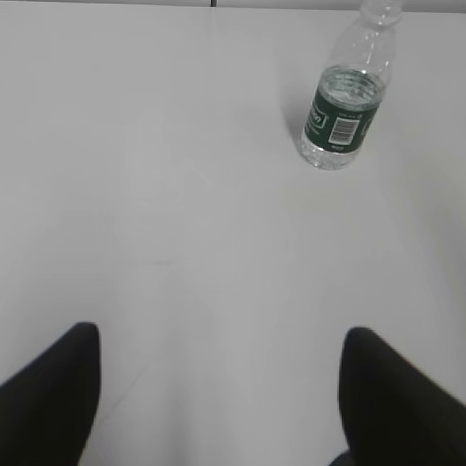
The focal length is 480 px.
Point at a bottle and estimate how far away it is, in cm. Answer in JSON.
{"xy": [358, 72], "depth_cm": 41.7}
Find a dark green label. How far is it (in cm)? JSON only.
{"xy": [336, 129], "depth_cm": 44.6}
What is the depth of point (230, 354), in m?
0.353
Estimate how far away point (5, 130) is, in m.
0.486
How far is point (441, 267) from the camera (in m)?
0.420
